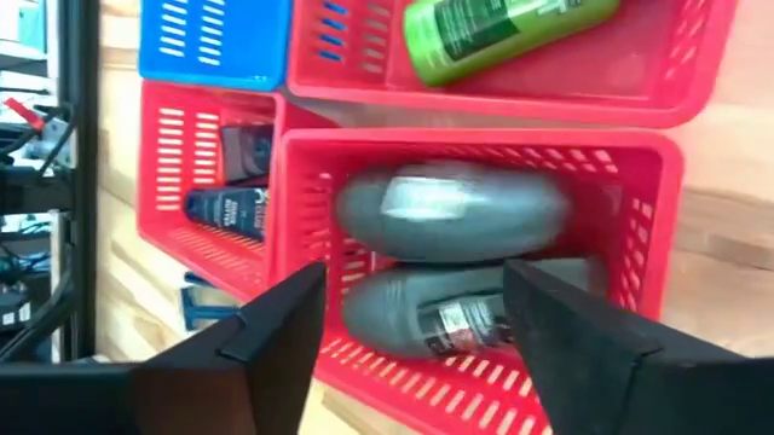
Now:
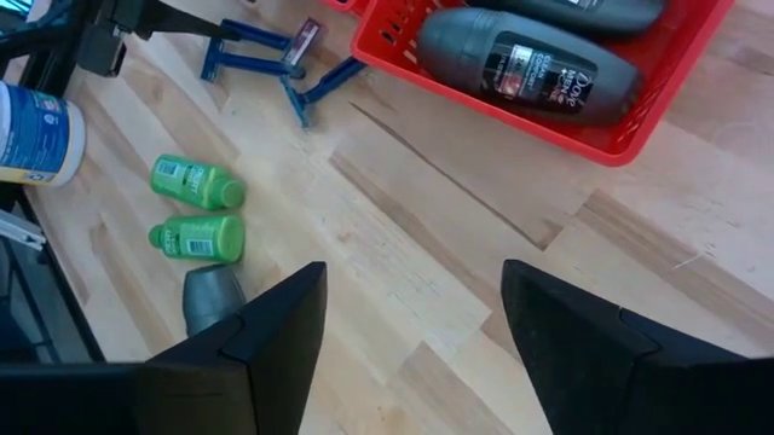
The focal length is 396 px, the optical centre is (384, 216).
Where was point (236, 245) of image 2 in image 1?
out of view
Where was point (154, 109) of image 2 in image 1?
hidden
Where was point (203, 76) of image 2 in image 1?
[189, 327]
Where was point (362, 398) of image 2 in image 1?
out of view
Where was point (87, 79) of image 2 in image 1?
[107, 331]
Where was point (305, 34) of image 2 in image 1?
hidden
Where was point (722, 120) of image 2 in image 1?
[733, 334]
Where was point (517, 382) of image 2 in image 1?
out of view
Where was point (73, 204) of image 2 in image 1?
out of view
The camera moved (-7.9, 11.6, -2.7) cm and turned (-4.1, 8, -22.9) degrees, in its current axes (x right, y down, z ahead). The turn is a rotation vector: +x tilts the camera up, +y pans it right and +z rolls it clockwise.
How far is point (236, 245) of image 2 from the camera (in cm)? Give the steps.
Match in image 1: out of view, so can't triangulate
Depth by eye: about 31.2 cm
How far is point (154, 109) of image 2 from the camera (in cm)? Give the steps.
Match in image 1: hidden, so can't triangulate
Depth by eye: about 40.1 cm
